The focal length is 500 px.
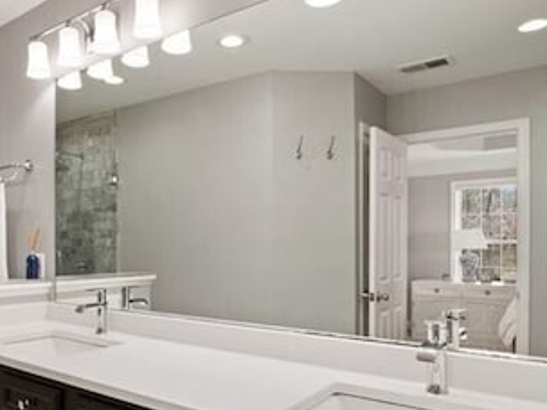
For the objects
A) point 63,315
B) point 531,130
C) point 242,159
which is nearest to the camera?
point 531,130

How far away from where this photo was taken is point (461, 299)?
4.81 ft

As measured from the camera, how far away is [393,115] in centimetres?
160

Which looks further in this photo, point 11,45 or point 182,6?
point 11,45

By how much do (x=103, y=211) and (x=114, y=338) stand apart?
584 millimetres

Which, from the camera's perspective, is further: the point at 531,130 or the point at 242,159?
the point at 242,159

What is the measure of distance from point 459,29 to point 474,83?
16 centimetres

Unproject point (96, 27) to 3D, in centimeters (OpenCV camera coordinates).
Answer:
(-76, -75, 206)

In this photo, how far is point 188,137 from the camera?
6.16ft

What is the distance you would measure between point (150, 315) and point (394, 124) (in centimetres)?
110

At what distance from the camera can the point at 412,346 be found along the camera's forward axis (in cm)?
147

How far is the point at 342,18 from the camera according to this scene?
5.49ft

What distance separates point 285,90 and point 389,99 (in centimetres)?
33

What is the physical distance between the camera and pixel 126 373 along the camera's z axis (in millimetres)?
1332

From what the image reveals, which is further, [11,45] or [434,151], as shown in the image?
[11,45]

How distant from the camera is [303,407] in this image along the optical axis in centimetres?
117

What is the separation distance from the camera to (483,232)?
58.0 inches

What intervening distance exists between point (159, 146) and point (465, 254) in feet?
3.67

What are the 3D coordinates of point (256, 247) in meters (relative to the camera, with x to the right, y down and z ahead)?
(-0.07, 0.15, 1.71)

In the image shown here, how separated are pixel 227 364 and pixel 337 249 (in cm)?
50

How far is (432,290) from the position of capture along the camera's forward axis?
1507mm

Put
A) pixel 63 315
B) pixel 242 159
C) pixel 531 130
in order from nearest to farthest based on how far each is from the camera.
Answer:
pixel 531 130 → pixel 242 159 → pixel 63 315

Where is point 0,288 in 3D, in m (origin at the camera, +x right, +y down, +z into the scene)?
(-1.22, 0.37, 1.99)
